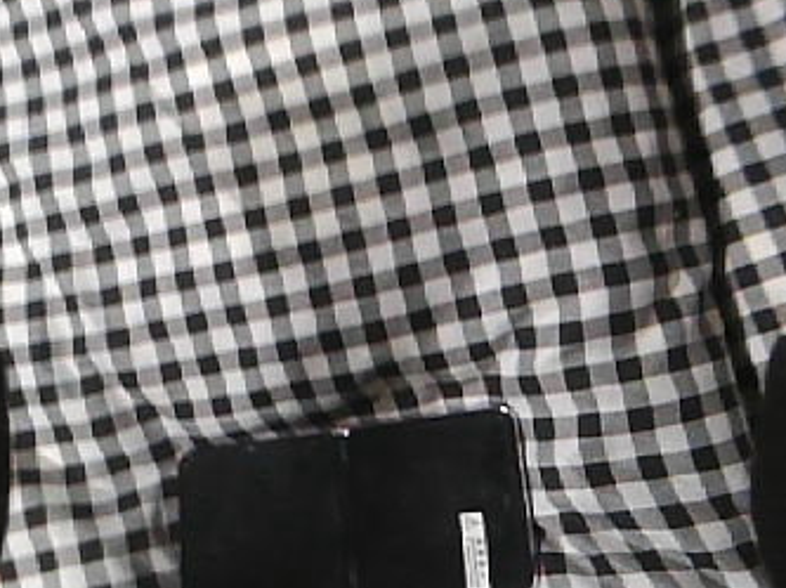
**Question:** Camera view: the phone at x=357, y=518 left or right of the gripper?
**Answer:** left

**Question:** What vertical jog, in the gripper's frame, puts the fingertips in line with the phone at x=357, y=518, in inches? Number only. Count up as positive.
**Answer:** -10.9

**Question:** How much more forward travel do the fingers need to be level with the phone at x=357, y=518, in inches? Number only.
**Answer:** 12.9

